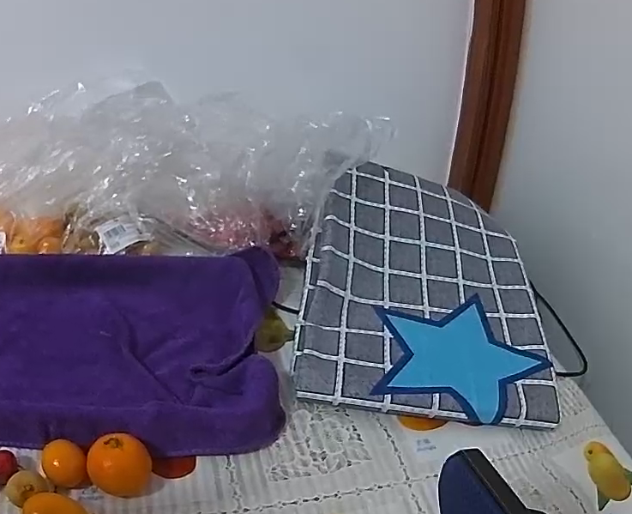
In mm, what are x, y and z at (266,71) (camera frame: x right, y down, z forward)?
(-56, -232, 633)

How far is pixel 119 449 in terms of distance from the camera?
11.84 inches

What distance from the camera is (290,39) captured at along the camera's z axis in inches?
24.51

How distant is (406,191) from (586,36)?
30.7cm

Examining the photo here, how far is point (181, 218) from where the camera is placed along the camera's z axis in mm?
554

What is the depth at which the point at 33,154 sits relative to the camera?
0.54 meters

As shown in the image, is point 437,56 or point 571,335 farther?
point 437,56

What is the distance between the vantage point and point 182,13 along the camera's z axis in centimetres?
56.7

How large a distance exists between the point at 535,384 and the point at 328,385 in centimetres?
18.4

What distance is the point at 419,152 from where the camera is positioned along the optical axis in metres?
0.76

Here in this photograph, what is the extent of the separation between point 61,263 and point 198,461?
0.26 meters

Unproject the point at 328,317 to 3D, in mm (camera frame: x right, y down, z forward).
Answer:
(11, 54, 475)

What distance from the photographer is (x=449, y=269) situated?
539mm

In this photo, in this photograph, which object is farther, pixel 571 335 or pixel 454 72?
pixel 454 72

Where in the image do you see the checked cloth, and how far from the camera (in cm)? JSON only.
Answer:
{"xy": [423, 289], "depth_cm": 51.7}

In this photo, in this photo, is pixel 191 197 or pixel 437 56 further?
pixel 437 56

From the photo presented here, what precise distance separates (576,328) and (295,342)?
1.257 feet

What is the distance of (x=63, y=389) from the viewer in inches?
14.63
